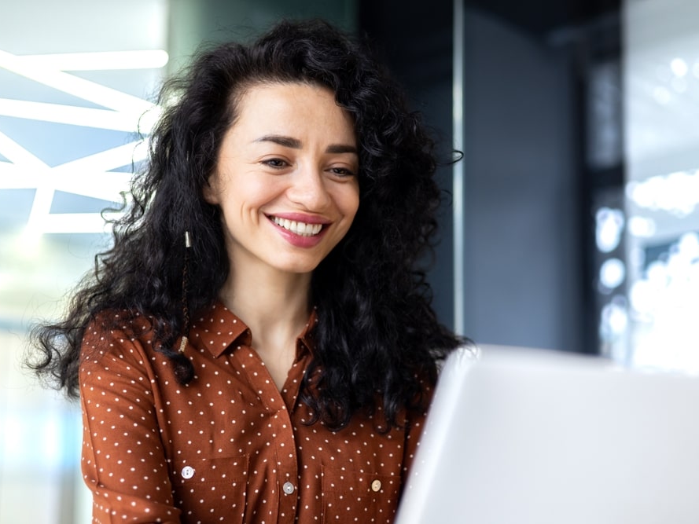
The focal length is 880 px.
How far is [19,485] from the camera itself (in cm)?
253

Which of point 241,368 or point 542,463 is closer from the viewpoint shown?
point 542,463

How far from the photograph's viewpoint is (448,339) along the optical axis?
5.88 feet

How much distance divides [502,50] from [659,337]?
146cm

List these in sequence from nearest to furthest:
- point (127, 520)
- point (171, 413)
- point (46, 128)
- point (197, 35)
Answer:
point (127, 520), point (171, 413), point (46, 128), point (197, 35)

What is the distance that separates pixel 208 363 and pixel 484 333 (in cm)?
245

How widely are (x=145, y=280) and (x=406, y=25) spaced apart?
2680 mm

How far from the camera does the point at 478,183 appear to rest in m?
3.92

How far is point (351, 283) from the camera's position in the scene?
1.77m

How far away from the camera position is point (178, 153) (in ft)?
5.56

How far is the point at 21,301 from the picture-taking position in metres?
2.56

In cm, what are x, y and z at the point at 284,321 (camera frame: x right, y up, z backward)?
(-12, -11, -166)

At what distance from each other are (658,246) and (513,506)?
3440 millimetres

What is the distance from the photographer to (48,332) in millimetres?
1755

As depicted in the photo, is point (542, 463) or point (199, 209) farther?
point (199, 209)

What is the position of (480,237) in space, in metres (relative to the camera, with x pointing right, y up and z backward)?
(0.58, 0.11, -3.90)

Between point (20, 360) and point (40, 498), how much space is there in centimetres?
41

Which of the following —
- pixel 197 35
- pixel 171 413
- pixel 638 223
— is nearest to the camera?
pixel 171 413

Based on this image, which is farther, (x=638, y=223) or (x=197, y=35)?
(x=638, y=223)

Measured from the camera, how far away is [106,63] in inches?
111

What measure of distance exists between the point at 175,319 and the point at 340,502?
0.42 meters

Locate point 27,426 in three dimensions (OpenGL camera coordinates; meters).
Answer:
(-0.94, -0.48, -2.57)

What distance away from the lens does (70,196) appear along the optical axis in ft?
8.70
